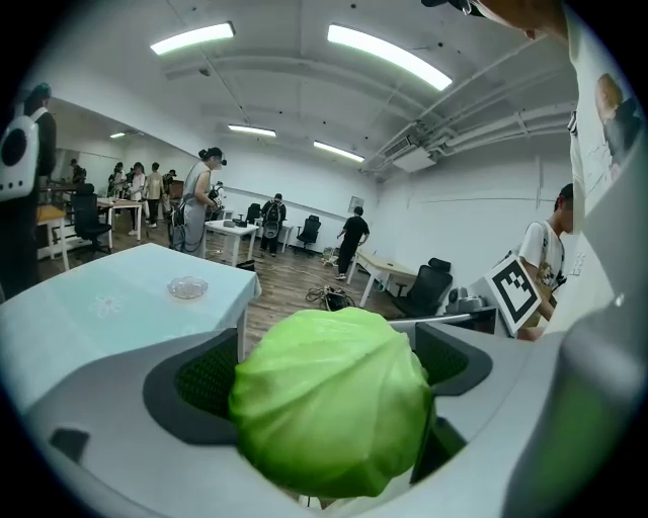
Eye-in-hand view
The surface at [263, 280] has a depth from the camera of 7.5 feet.
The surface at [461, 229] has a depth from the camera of 5.9 feet.
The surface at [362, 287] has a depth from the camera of 10.5 feet.
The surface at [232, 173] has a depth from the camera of 13.1 feet.
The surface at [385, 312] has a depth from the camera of 7.7 feet.
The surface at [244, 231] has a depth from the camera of 6.2 feet.
